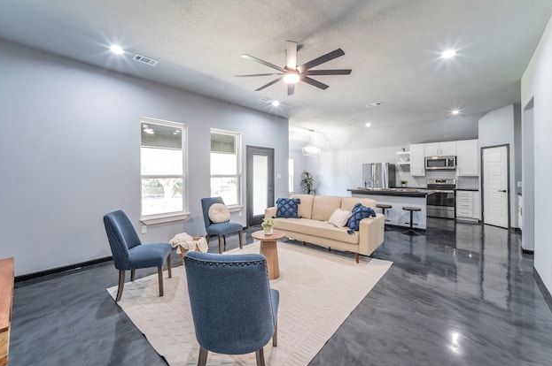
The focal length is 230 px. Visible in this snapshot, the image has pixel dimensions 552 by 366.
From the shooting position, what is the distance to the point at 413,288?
9.25 ft

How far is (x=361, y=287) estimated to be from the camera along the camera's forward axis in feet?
9.30

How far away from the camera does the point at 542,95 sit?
110 inches

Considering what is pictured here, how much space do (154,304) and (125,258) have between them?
580 millimetres

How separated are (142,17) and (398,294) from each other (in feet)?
13.6

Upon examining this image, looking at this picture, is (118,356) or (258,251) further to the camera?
(258,251)

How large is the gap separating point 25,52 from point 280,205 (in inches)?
173

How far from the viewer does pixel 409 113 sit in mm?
6255

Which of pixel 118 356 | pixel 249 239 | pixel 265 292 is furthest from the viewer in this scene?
pixel 249 239

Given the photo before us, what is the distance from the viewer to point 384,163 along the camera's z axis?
8.17 metres

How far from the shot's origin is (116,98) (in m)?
3.73

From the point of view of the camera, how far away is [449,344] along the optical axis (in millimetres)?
1909

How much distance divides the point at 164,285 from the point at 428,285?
3.26 m

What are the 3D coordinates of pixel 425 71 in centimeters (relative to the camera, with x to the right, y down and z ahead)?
(239, -179, 374)

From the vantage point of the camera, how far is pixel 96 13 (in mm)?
2381

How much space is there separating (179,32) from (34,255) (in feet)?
11.3

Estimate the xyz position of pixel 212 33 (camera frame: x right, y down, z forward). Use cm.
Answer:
(-75, -176, 271)

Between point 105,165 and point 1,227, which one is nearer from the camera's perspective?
point 1,227

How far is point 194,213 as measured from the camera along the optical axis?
15.6 feet

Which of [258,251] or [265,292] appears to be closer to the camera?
[265,292]

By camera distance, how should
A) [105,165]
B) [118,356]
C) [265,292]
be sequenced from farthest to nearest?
1. [105,165]
2. [118,356]
3. [265,292]

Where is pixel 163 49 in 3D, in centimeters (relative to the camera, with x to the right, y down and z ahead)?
(-150, -178, 307)

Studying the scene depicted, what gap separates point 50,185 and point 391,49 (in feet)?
16.2
